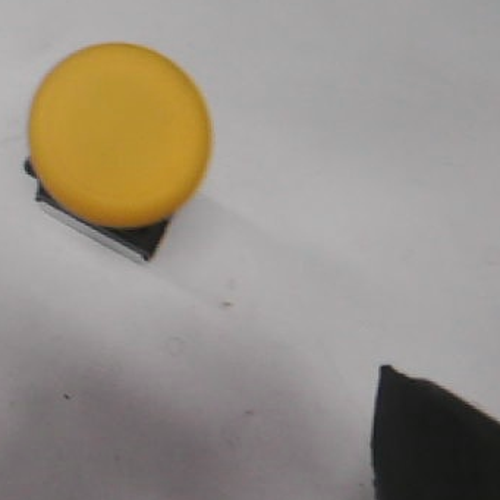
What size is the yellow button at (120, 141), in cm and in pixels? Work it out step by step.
Physical size ≈ 3.9 cm
Edges: (120, 44), (120, 226)
Size in the image = 226 − 44 = 182 px
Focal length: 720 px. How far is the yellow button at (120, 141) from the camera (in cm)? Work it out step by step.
Distance = focal length × physical size ÷ size in the image = 720 × 3.9 ÷ 182 = 15.4 cm
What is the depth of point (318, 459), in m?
0.22
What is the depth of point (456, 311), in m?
0.23
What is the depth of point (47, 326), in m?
0.22
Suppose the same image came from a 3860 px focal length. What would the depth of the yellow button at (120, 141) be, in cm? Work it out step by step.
Distance = focal length × physical size ÷ size in the image = 3860 × 3.9 ÷ 182 = 82.7 cm
